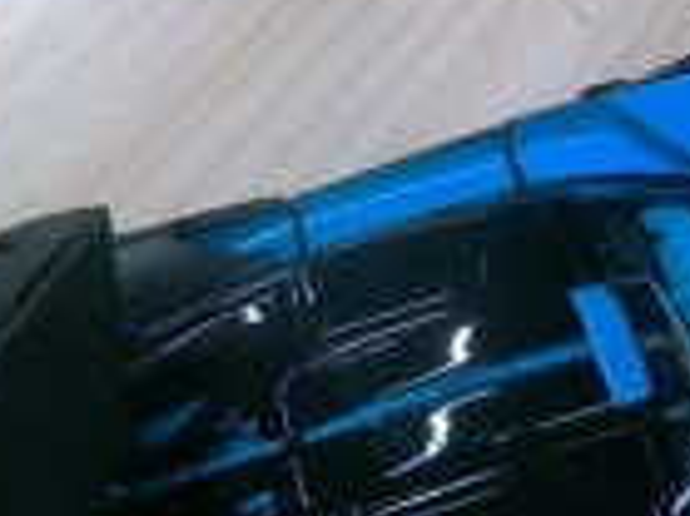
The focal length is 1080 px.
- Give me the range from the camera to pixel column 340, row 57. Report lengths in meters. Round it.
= 0.15
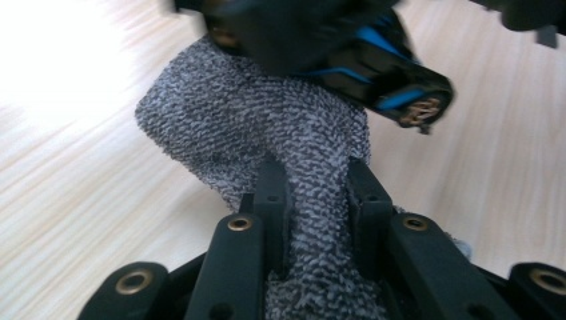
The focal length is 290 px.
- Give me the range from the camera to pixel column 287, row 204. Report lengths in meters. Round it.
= 0.08
